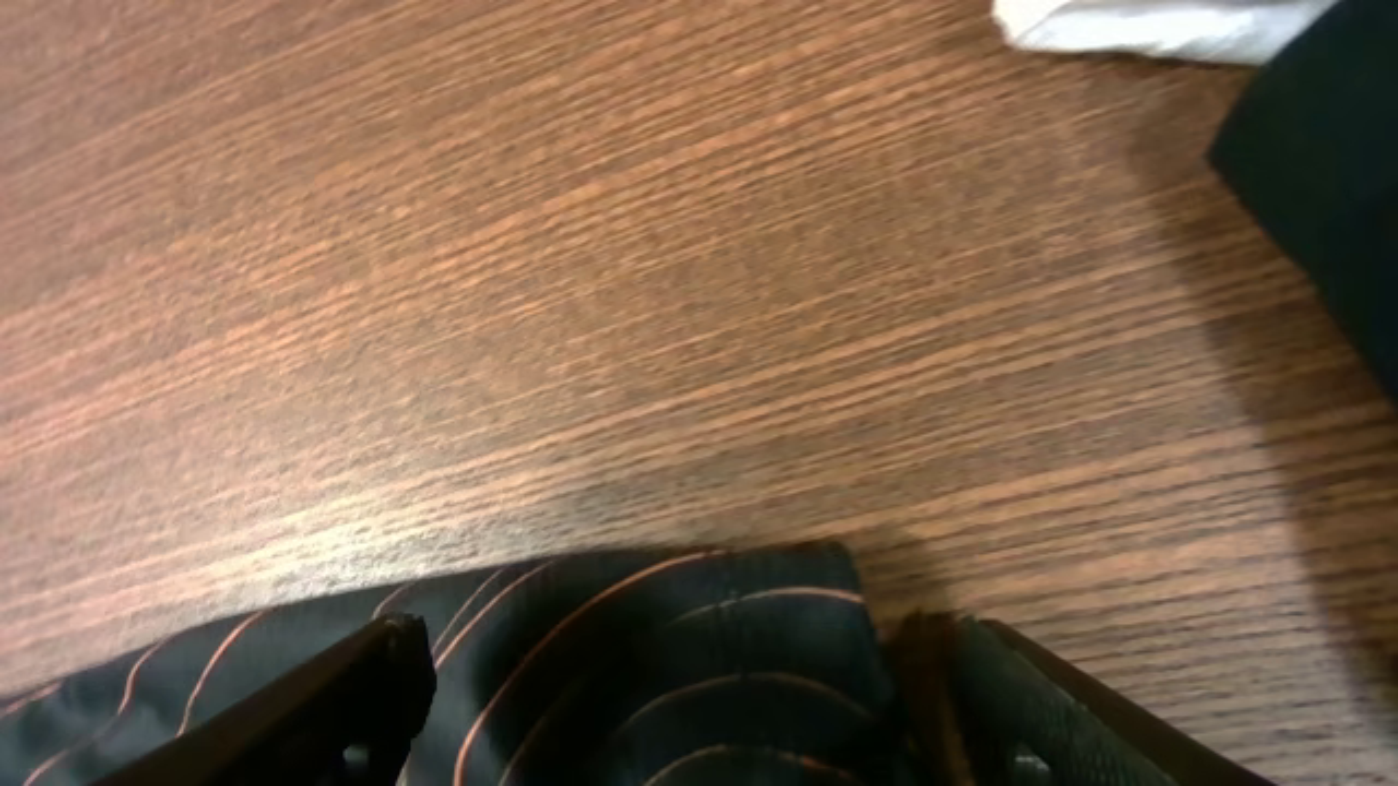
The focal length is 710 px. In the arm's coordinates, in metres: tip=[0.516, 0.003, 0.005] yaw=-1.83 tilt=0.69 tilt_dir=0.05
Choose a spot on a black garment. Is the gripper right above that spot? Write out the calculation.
Black garment: at (1333, 151)
Where the gripper would land: (714, 638)
Gap right in the picture ≈ 0.082 m
Gap up in the picture ≈ 0.061 m
Picture right, in the arm's axes = (cos(yaw), sin(yaw)) = (cos(-1.83), sin(-1.83)) = (-0.256, -0.967)
Picture up, in the arm's axes = (-sin(yaw), cos(yaw)) = (0.967, -0.256)
Move = gap right × picture right + gap up × picture up = 0.082 × (-0.256, -0.967) + 0.061 × (0.967, -0.256) = (0.038, -0.095) m
Target = tip + move = (0.516, 0.003) + (0.038, -0.095) = (0.554, -0.092) m
Distance to move = √(0.038² + (-0.095)²) = 0.102 m
Lined up (within 0.02 m)? 0.102 ≥ 0.02, so no
